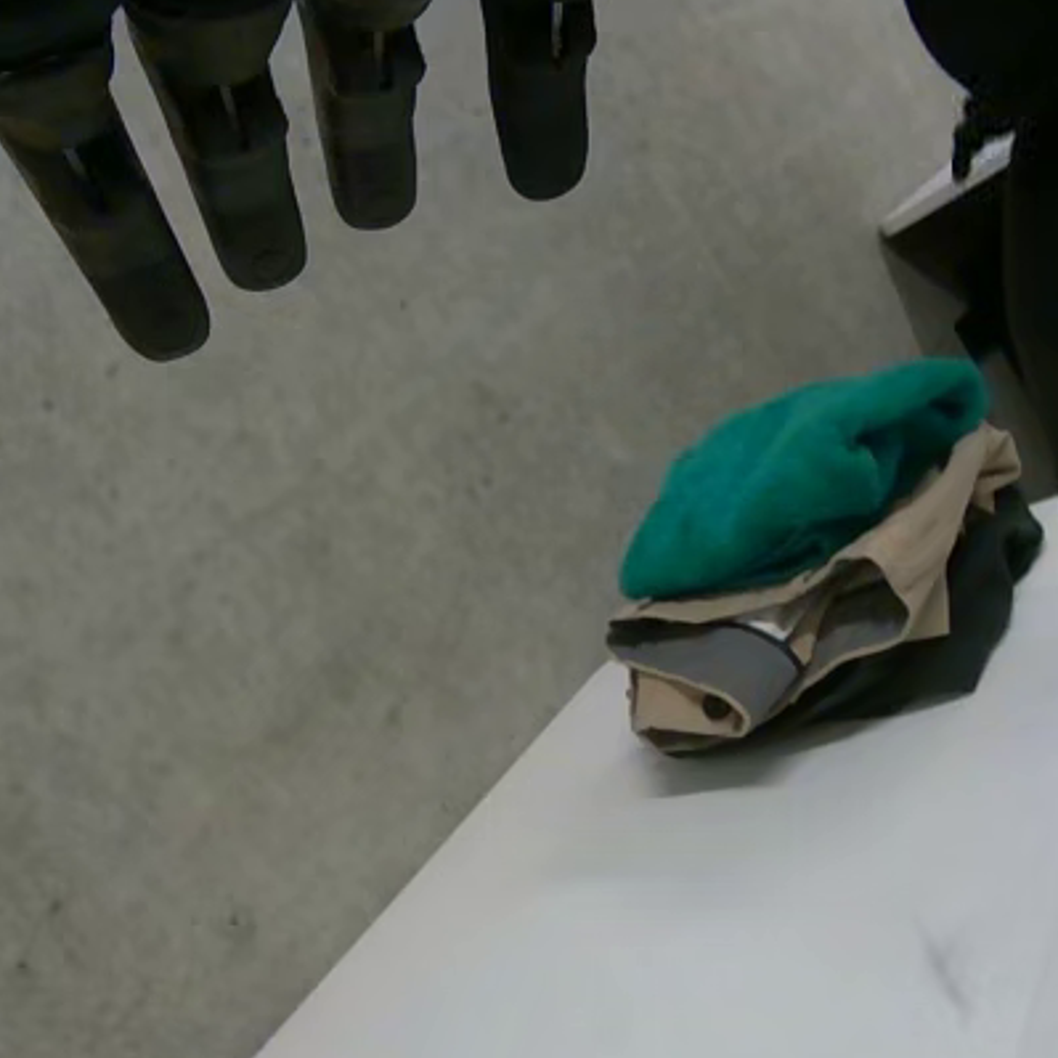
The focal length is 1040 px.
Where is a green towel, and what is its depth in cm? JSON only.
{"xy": [802, 470], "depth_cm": 56.0}
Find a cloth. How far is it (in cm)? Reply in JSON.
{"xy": [719, 661], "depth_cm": 57.9}
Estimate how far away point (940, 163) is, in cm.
188.1
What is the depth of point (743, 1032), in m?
0.43
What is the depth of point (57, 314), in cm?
75.5
